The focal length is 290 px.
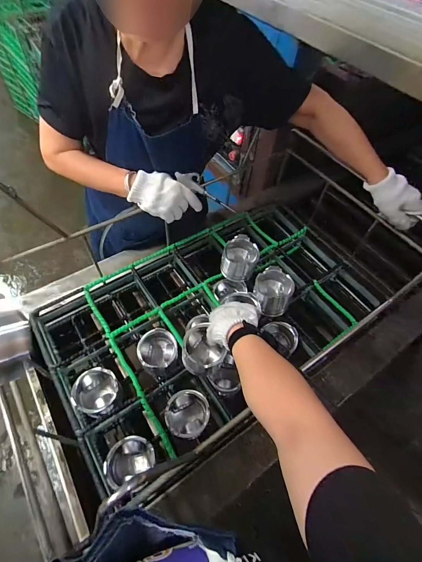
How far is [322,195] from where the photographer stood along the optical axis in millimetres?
874

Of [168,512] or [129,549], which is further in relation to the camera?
[168,512]

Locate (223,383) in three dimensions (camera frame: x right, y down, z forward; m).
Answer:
(0.029, 0.234, 0.663)

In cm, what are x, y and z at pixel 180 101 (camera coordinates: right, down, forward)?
(-6.3, -36.7, 59.6)

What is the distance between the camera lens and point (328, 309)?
811 millimetres

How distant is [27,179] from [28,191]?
0.09 meters

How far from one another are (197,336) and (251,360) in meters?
0.19

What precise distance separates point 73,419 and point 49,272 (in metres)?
1.43

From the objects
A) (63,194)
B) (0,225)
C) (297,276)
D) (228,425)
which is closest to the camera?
(228,425)

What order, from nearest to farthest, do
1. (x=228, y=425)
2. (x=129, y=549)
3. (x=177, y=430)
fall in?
(x=129, y=549) → (x=228, y=425) → (x=177, y=430)

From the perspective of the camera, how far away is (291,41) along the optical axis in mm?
780

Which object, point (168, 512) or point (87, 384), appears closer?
point (168, 512)

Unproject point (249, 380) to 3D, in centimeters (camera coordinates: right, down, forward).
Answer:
(6.0, 15.3, 44.7)

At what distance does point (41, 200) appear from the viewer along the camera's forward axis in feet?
6.74

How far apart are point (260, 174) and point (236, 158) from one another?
137 mm

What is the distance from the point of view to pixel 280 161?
94.3 cm

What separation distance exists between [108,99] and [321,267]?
743 mm

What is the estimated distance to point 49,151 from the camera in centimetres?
63.5

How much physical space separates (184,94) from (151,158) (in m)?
0.14

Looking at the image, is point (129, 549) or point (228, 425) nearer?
point (129, 549)

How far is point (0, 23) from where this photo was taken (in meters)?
1.80

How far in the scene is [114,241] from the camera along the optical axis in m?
0.92

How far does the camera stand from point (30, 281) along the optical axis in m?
1.73
